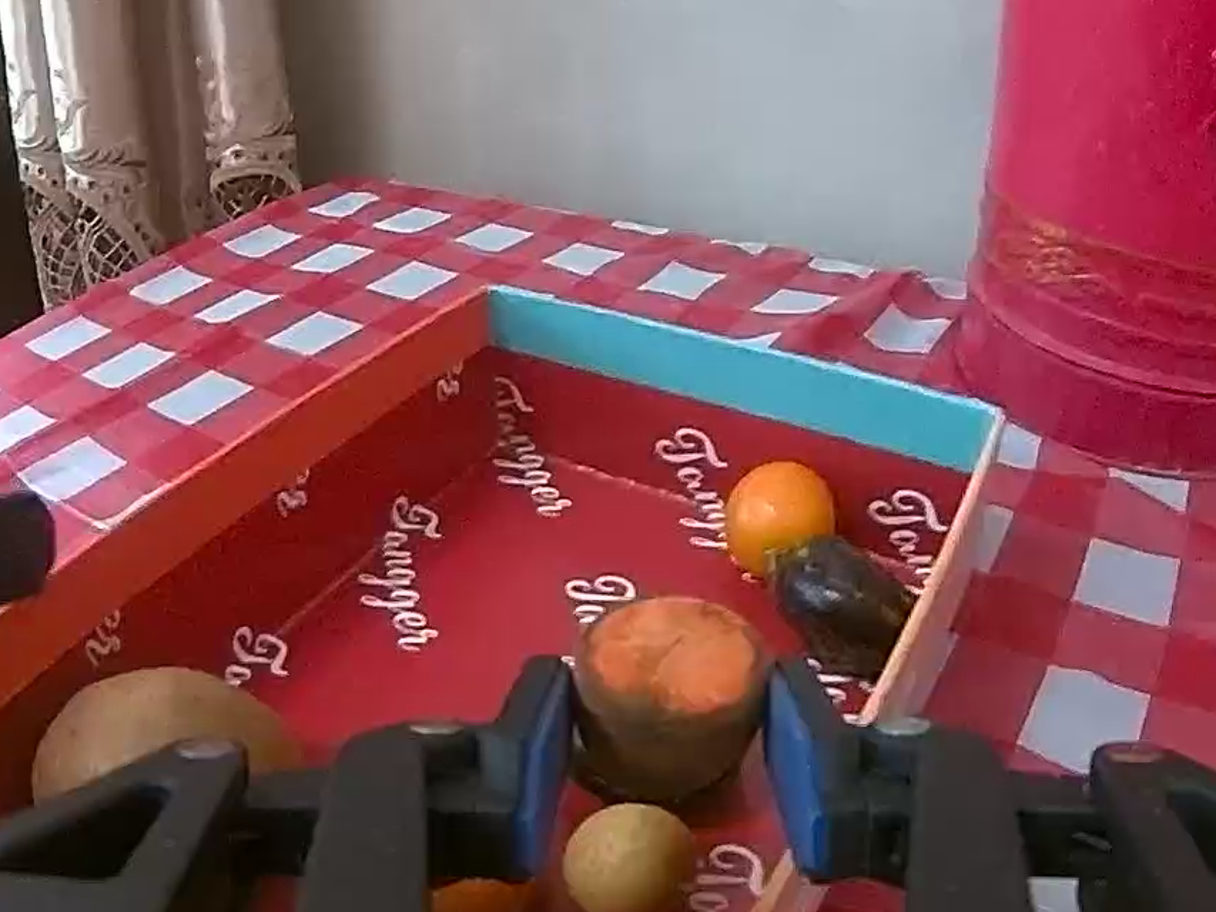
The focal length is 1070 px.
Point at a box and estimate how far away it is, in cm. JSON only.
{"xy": [533, 462], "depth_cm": 35.1}
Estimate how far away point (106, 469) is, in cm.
34.8
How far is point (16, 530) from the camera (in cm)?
14.8
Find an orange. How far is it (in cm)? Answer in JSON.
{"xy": [779, 508], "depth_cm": 28.5}
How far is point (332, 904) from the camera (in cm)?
6.4
